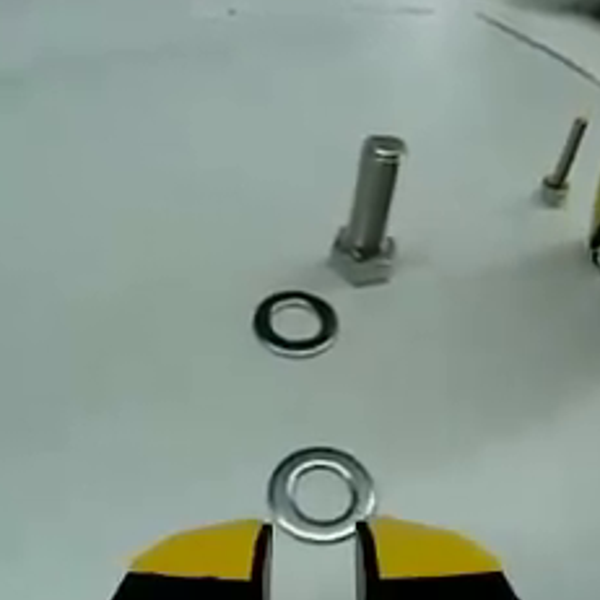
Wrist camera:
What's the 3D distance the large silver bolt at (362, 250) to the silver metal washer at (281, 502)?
12.2 cm

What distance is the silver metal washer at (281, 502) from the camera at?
17.9 cm

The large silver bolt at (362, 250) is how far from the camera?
25.3 cm

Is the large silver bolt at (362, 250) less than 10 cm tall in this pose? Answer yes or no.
yes

